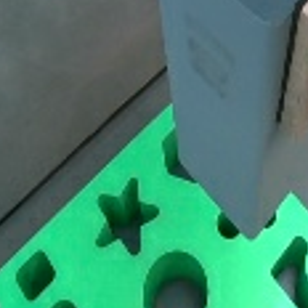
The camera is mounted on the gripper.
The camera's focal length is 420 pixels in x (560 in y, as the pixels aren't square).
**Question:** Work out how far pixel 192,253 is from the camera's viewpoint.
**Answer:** The depth is 349 millimetres.

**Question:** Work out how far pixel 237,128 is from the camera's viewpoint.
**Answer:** The depth is 139 millimetres.

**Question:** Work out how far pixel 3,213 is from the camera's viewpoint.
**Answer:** The depth is 436 millimetres.

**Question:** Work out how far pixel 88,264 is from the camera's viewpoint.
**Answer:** The depth is 358 millimetres.

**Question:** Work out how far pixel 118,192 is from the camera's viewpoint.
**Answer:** The depth is 381 millimetres.

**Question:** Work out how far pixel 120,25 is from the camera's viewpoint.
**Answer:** The depth is 457 millimetres.

